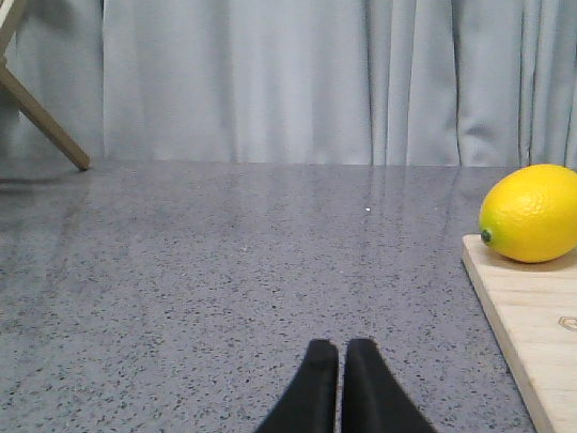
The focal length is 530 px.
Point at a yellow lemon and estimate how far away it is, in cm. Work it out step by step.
Position in the image: (537, 213)
Opposite edges: (538, 165), (538, 261)
Apparent span = 261 - 165 = 96 px
Physical span ~ 6.7 cm
Distance from the camera = focal length * physical span / apparent span = 530 * 6.7 / 96 = 37.0 cm
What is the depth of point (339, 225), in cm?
50.3
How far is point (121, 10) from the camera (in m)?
0.66
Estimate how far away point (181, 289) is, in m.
0.37
